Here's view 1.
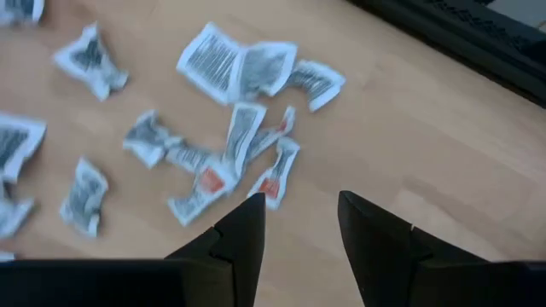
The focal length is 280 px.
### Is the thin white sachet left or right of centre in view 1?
left

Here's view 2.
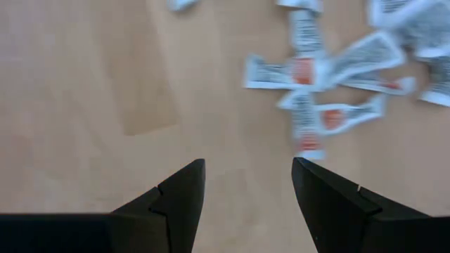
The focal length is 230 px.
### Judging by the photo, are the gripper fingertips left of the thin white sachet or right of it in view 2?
left

